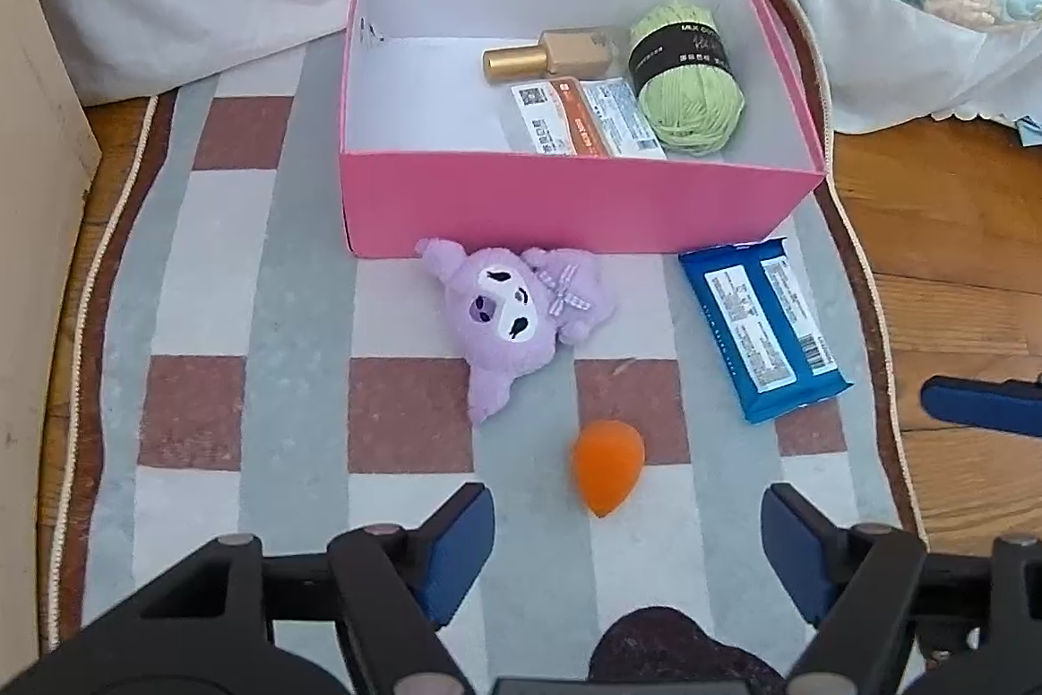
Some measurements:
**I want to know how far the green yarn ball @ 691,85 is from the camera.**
443 millimetres

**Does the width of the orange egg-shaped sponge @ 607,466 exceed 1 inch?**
yep

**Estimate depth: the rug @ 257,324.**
361 millimetres

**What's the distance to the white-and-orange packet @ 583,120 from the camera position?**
448 millimetres

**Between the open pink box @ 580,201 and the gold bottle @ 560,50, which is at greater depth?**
the gold bottle

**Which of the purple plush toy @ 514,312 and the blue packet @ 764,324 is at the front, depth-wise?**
the purple plush toy

